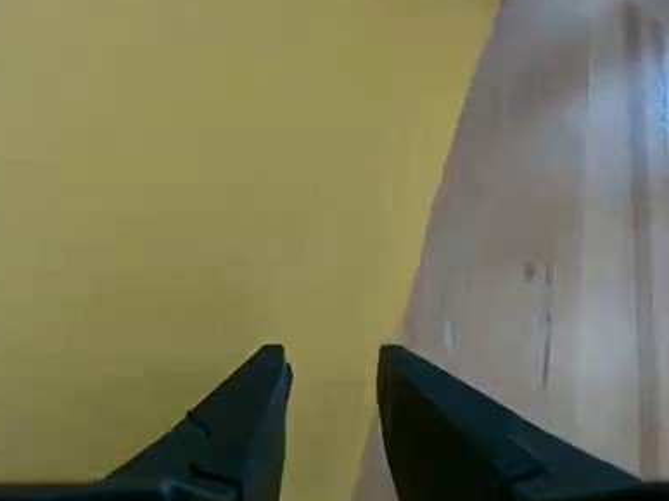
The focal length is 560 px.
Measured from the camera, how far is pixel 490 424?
0.074 metres

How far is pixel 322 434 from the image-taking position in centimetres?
12.1

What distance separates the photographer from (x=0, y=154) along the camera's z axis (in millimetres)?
102

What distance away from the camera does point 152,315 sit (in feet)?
0.354

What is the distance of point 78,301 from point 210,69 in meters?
0.063

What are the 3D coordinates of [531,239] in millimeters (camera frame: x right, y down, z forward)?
(60, -3, 177)

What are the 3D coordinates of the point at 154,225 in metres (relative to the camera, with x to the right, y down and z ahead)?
(-0.037, -0.005, 0.114)

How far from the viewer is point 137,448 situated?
100mm

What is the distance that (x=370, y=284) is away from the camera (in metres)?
0.140

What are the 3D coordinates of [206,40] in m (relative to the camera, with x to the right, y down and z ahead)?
(-0.031, -0.050, 0.134)

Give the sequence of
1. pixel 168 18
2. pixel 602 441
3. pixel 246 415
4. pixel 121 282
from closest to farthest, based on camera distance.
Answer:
pixel 246 415, pixel 121 282, pixel 168 18, pixel 602 441

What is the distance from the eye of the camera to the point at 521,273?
0.559 ft

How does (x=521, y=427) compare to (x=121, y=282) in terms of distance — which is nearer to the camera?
(x=521, y=427)

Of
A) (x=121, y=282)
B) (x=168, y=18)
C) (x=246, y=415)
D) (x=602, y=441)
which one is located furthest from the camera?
(x=602, y=441)

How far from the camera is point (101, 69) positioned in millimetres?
118

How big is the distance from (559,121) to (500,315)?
0.262 ft

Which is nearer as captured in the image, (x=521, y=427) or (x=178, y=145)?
(x=521, y=427)

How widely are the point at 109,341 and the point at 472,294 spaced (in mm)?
98

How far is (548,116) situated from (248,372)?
0.154m

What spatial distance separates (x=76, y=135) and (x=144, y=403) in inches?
2.19

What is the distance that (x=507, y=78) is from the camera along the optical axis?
19.3 centimetres
